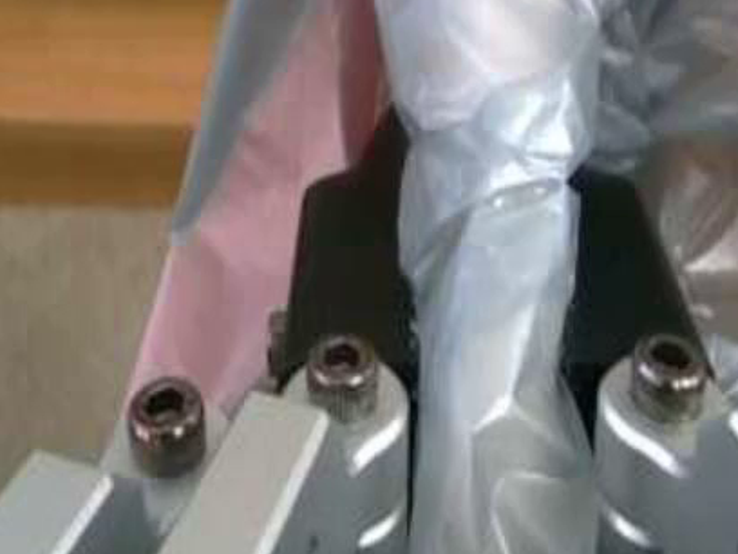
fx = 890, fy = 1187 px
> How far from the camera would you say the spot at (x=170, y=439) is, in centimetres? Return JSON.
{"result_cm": 9.3}
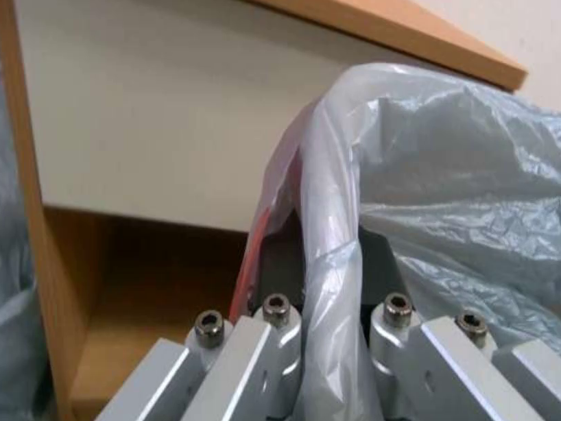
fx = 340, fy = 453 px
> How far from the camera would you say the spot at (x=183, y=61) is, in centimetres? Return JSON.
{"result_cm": 22.9}
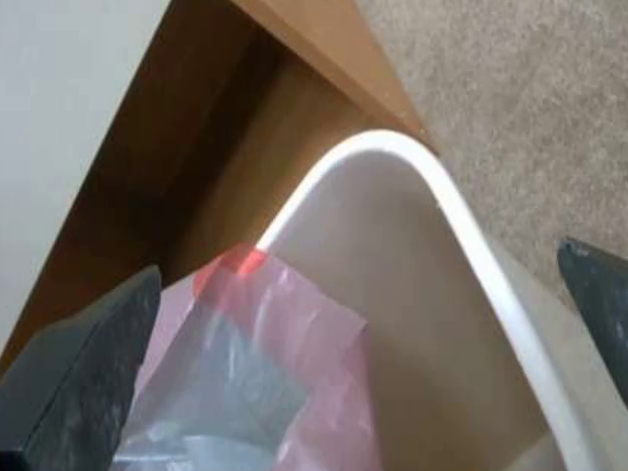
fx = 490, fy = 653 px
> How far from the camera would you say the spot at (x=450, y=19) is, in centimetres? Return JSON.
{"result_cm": 53.4}
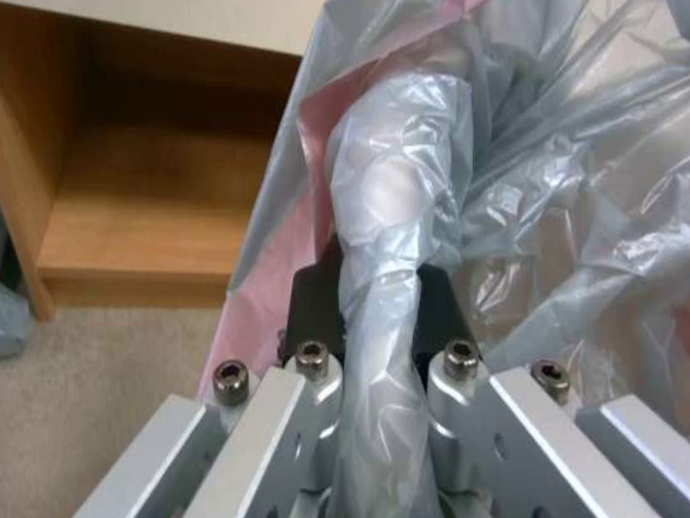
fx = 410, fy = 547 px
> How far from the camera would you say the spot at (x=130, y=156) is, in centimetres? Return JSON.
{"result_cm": 50.5}
